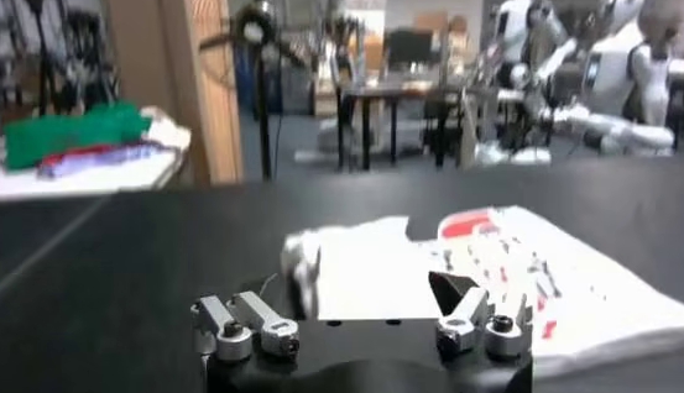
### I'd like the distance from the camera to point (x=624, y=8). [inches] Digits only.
68.0

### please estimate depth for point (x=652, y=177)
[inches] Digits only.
27.3

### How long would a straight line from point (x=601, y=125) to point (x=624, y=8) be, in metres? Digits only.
0.559

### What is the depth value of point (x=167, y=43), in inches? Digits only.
54.7

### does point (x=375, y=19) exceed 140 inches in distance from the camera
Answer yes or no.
Yes

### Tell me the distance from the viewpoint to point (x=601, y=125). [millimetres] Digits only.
1638

